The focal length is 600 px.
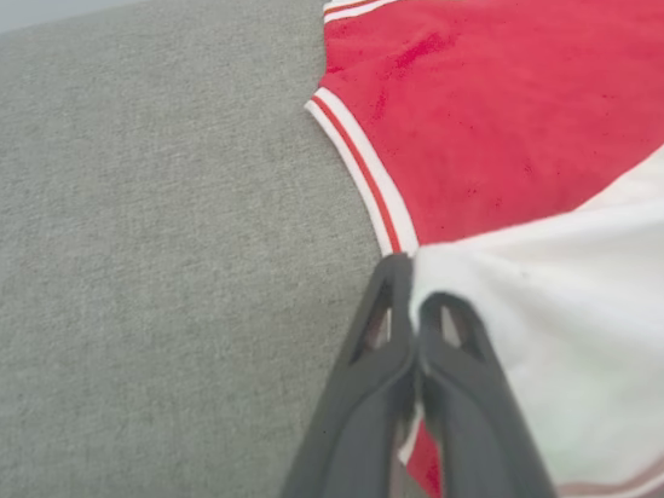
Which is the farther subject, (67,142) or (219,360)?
(67,142)

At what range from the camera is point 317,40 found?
313mm

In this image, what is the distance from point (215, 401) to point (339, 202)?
90mm

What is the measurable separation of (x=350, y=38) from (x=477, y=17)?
0.225 ft

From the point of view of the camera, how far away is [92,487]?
0.724 feet

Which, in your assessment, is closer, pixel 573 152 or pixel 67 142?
pixel 573 152

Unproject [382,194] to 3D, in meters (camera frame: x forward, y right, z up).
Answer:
(0.250, 0.021, 0.023)

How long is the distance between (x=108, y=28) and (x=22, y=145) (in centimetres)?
9.0

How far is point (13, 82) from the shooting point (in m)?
0.342

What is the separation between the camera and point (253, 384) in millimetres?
226

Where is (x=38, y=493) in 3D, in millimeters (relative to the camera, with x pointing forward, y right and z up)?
(224, -98, -82)

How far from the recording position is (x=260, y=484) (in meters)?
0.210

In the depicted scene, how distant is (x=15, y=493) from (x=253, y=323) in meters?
0.095

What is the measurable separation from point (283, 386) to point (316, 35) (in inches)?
7.41

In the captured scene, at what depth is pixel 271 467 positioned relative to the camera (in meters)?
0.212

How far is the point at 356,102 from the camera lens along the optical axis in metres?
0.275

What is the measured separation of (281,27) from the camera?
32.5 centimetres

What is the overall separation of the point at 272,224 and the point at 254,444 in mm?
86

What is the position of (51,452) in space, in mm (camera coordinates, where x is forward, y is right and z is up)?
(229, -96, -70)

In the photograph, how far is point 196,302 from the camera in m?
0.246
